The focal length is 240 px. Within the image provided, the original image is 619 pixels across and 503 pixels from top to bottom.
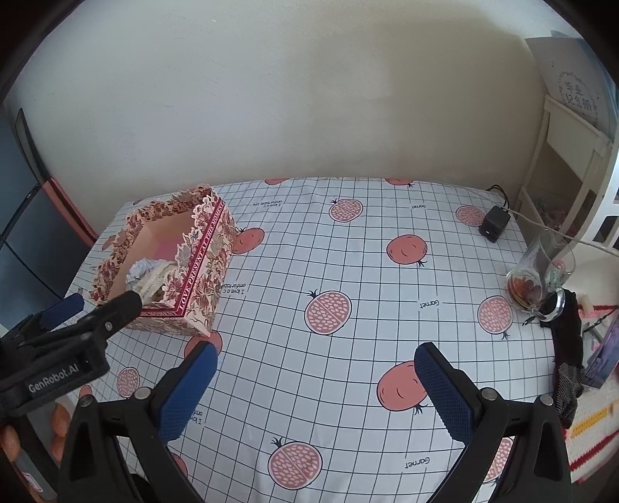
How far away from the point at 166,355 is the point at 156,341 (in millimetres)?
42

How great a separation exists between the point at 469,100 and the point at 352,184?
0.347 meters

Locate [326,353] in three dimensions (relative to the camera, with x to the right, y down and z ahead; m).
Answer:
(0.018, 0.105, 0.297)

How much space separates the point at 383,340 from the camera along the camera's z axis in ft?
0.965

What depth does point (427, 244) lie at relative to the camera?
0.371m

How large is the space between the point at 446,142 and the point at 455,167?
7.4 centimetres

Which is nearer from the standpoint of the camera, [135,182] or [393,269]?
[393,269]

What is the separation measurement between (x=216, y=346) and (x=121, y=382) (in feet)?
0.765

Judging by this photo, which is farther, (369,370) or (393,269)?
(393,269)

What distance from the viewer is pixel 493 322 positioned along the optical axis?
0.271m

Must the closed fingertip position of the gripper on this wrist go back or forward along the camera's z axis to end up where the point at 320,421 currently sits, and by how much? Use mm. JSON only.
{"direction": "forward", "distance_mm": 117}

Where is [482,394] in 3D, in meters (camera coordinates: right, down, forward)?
(0.061, 0.044, 0.061)

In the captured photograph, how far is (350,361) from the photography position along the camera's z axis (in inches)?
11.24

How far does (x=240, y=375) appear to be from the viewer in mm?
295

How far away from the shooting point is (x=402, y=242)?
38.2cm

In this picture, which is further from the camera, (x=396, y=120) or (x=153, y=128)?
(x=153, y=128)

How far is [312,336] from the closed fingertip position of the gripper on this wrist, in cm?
19.2

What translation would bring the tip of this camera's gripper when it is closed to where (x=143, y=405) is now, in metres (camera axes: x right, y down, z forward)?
(-0.059, 0.009, -0.072)

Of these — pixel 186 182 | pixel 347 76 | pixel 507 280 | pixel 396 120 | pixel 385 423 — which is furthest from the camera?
pixel 186 182

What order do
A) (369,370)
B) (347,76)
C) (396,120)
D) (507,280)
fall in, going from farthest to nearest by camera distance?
1. (396,120)
2. (347,76)
3. (507,280)
4. (369,370)

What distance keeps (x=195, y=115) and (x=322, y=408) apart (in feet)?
2.330

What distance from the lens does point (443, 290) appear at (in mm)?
318

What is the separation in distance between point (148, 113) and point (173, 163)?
0.658ft

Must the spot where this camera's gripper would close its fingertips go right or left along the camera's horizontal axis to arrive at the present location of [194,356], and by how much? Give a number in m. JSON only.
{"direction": "left", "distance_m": 0.053}

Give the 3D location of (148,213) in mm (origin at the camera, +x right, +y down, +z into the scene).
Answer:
(-357, -130, 414)

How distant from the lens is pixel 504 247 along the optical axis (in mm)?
339

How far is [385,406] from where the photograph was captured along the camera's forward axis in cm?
24.4
